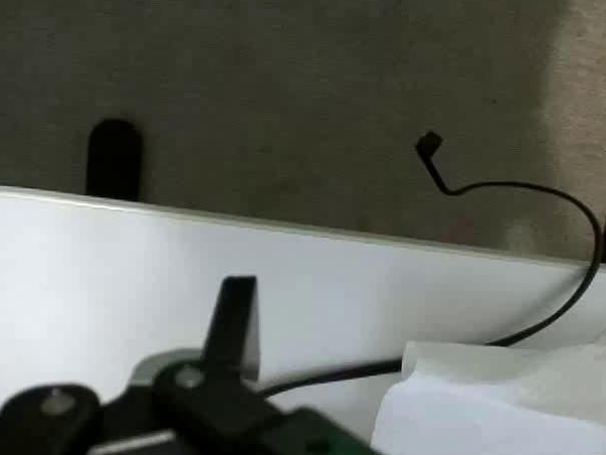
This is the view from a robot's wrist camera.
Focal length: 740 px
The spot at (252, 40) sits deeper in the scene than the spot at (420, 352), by 29.5 inches.
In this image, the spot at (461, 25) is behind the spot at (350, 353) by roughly 31.2 inches.
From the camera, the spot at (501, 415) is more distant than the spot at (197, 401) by 14.2 inches.
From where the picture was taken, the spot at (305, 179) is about 50.5 inches away.
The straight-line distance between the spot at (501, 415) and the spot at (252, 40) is 34.0 inches.
